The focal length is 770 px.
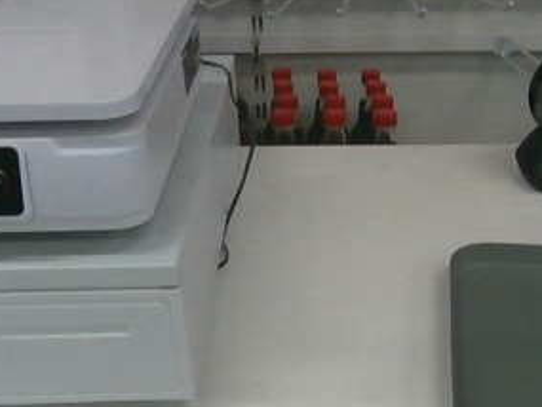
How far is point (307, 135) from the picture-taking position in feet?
3.48

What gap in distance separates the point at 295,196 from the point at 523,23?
664mm

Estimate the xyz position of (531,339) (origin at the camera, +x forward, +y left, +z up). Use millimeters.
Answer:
(510, -180, -94)

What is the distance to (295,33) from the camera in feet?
4.05

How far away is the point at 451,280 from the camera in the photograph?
553mm

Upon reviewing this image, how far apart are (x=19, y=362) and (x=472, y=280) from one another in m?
0.33

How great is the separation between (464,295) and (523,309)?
0.04 metres

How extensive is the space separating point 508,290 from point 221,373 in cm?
22.8

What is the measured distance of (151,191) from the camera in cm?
42.4

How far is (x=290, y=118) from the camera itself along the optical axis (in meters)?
1.03

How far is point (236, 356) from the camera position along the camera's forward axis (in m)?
0.51

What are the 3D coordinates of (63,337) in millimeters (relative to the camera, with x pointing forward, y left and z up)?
(435, 115, -76)

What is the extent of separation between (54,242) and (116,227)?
0.04m

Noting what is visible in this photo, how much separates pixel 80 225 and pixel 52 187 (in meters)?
0.02

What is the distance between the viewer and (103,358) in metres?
0.44

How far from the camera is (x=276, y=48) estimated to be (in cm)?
124.5

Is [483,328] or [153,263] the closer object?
[153,263]

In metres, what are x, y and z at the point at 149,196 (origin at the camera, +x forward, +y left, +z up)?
(0.424, 0.064, 0.003)

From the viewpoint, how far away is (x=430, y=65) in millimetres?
1253
